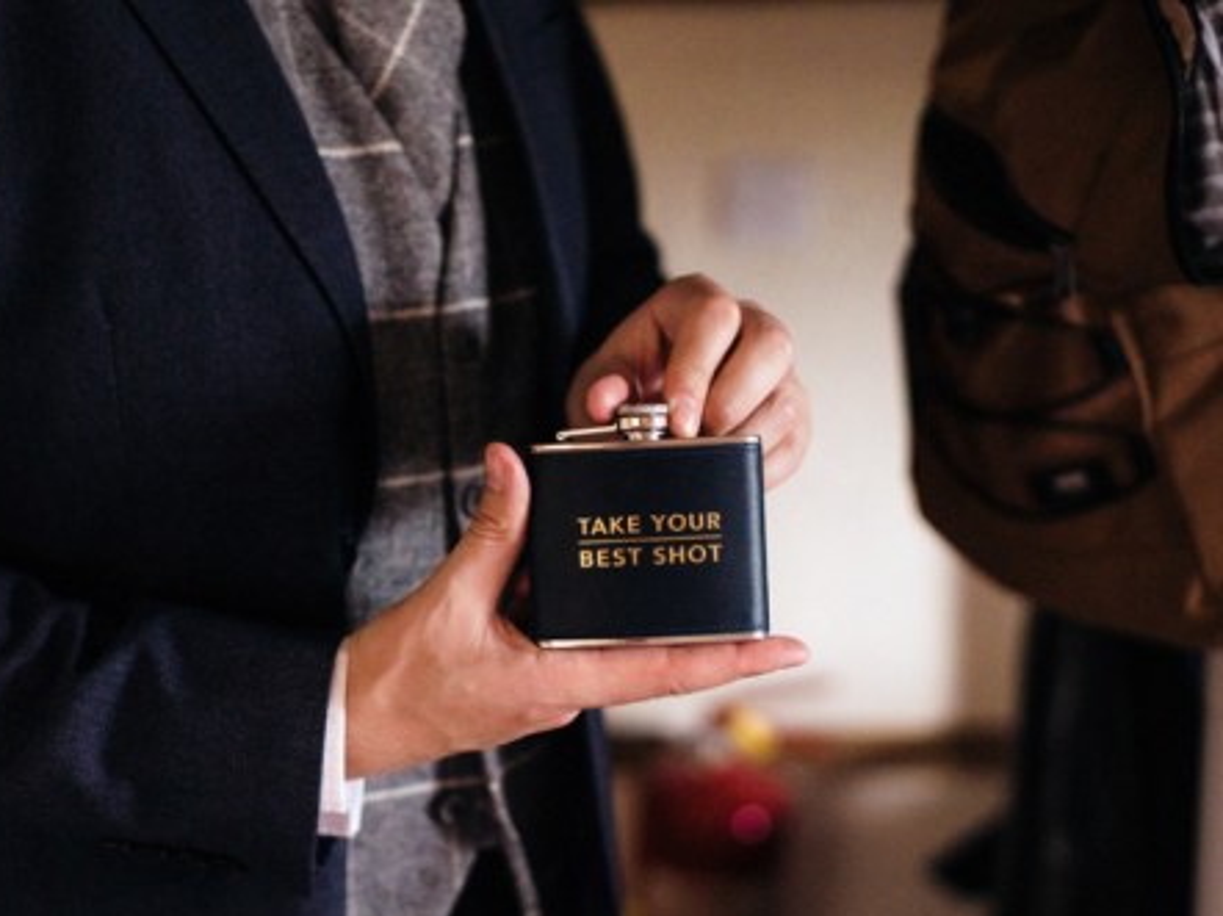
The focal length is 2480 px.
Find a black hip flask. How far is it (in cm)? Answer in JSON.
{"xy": [646, 535], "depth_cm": 98.2}
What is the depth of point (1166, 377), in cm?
121.5
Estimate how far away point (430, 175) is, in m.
1.160
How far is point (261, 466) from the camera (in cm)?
109.4
